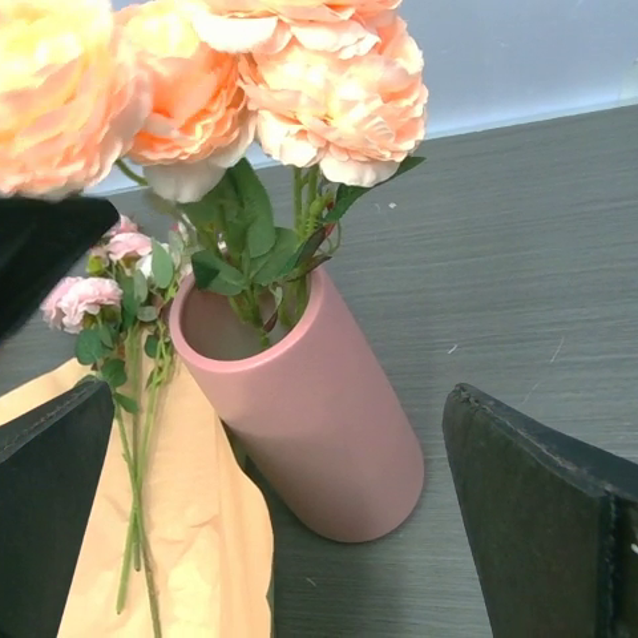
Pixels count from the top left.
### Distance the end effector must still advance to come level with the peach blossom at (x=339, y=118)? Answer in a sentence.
Along the tool axis, the peach blossom at (x=339, y=118) sits beyond the tool tip by 0.100 meters.

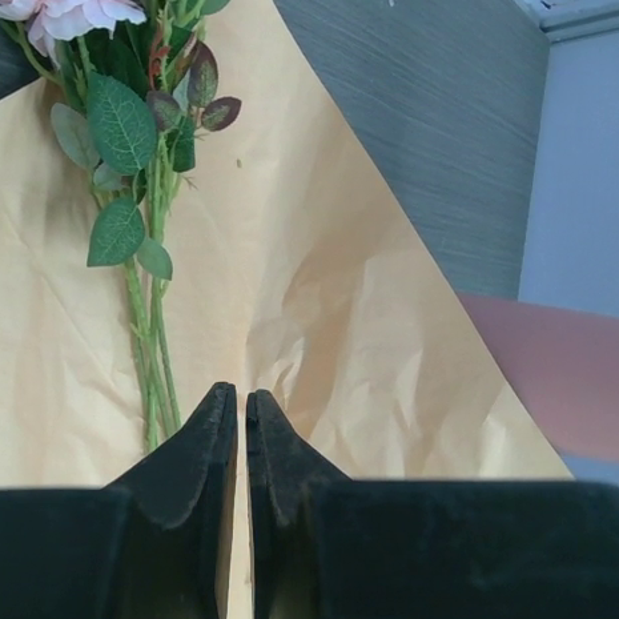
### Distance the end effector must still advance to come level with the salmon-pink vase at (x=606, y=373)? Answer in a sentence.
Along the tool axis, the salmon-pink vase at (x=606, y=373) sits beyond the tool tip by 0.117 meters.

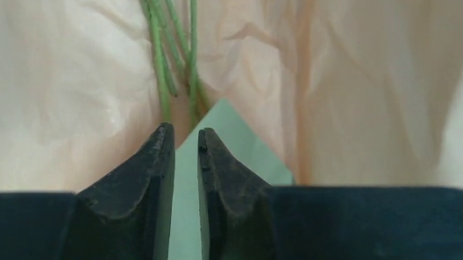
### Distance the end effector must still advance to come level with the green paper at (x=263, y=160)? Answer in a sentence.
Along the tool axis, the green paper at (x=263, y=160) sits beyond the tool tip by 0.070 meters.

